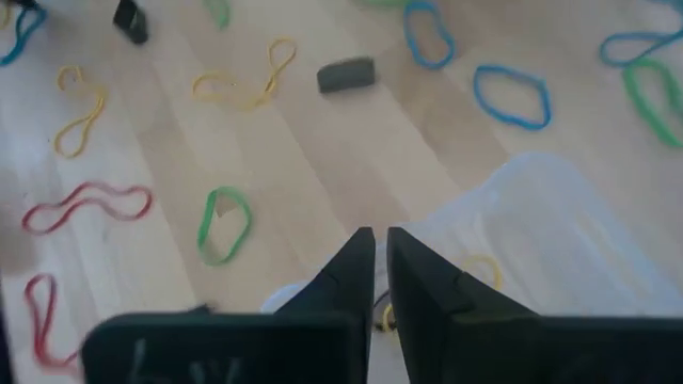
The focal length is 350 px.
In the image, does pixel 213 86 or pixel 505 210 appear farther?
pixel 213 86

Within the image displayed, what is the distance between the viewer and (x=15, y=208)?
1.182ft

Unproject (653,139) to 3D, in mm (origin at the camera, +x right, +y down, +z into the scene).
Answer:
(229, -38, 254)

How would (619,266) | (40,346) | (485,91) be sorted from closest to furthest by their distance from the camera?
(619,266) < (485,91) < (40,346)

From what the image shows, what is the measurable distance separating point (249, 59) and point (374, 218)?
0.206 metres

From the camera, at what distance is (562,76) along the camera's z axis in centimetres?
27.9

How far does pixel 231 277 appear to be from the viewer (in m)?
0.293

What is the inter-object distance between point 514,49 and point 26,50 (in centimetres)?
54.7

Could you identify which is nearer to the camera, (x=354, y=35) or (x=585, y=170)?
(x=585, y=170)

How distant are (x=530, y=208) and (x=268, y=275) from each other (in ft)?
0.692

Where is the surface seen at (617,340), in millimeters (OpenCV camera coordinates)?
(28, 15, 35)

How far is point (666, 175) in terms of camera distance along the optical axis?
0.807 feet

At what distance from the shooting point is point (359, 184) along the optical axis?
291 mm

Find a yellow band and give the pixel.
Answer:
(480, 268)

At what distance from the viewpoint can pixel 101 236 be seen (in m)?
0.330

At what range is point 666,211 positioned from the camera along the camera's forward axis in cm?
24.0

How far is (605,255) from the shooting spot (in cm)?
24.1

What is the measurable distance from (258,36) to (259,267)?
23.0 cm
